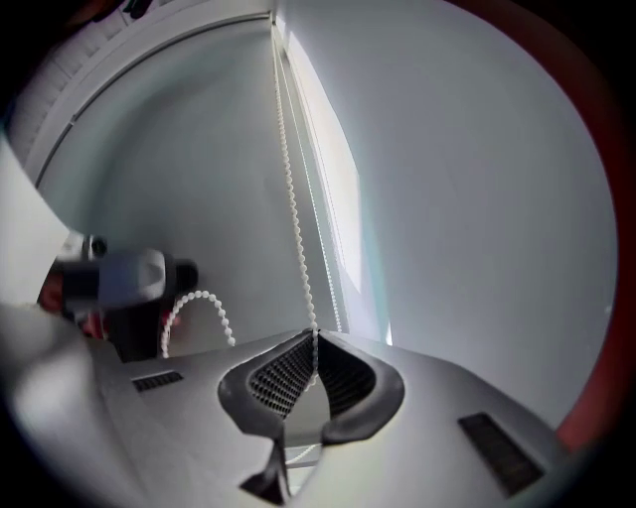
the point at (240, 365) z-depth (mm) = 56
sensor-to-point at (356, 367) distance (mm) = 66
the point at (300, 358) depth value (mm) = 84
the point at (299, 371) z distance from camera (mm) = 82
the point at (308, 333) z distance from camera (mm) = 95
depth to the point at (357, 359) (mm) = 66
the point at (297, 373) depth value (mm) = 81
